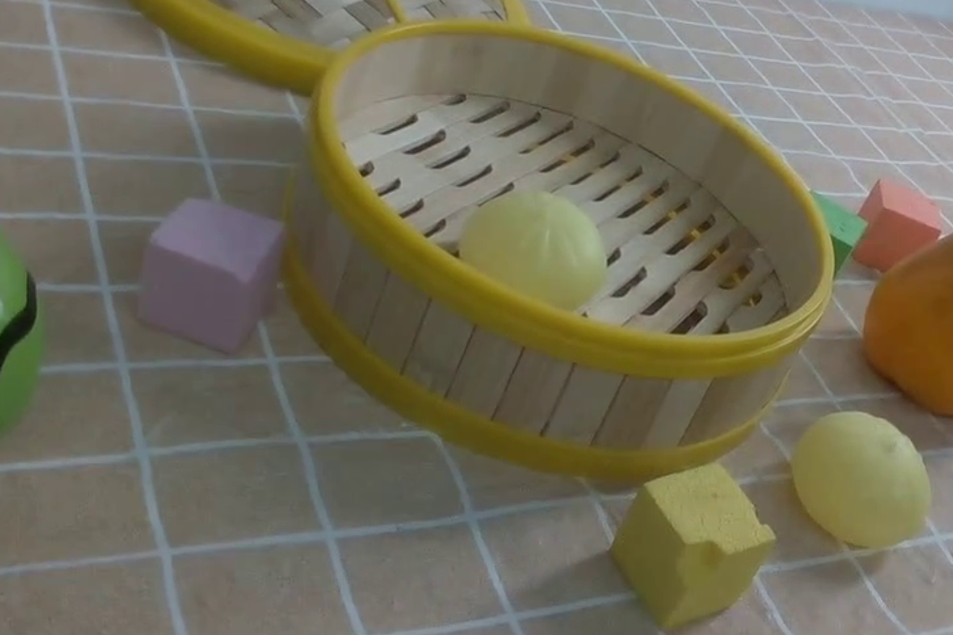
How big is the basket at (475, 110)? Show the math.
True span ~ 20.1 cm
Edge pixels: (310, 125), (784, 381)
Apparent span = sqrt((784 - 310)**2 + (381 - 125)**2) = 539 px
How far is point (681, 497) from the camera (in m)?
0.39
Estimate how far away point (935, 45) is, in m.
1.05
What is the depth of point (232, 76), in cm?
55.0
